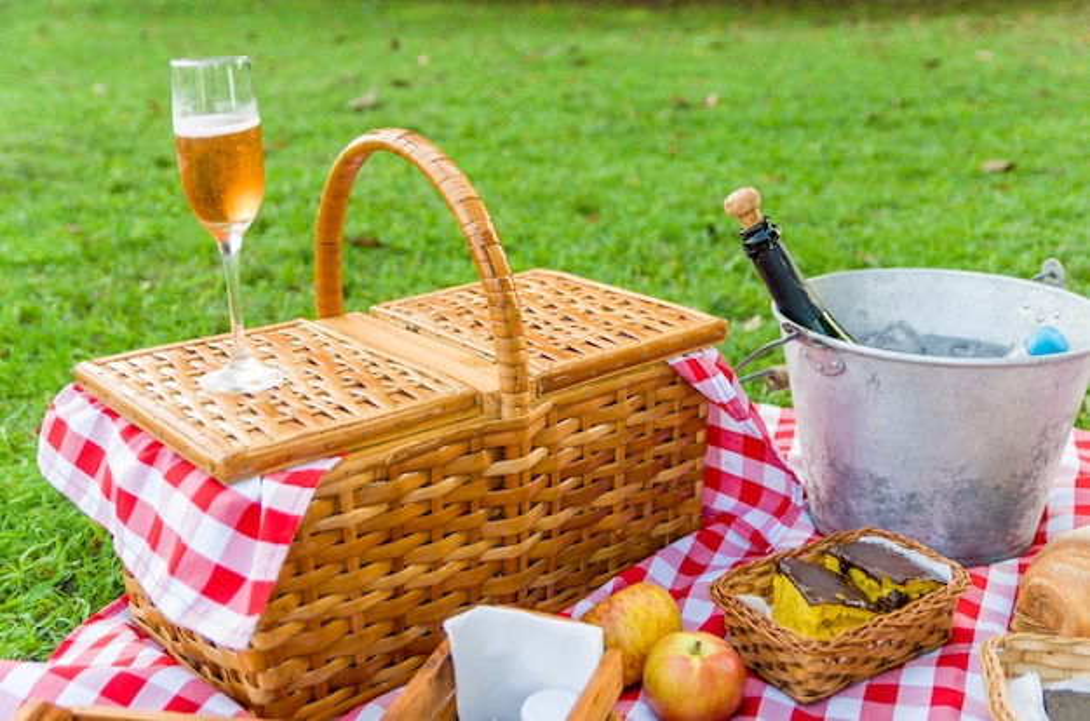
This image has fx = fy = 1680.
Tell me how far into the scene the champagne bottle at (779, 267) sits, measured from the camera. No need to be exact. 1199 mm
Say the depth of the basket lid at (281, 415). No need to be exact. 1022 mm
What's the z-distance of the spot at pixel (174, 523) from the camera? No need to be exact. 998 mm
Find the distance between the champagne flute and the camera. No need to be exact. 1005 mm
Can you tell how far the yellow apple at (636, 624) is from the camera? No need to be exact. 1085 mm
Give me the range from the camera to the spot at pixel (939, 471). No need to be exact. 1179 mm
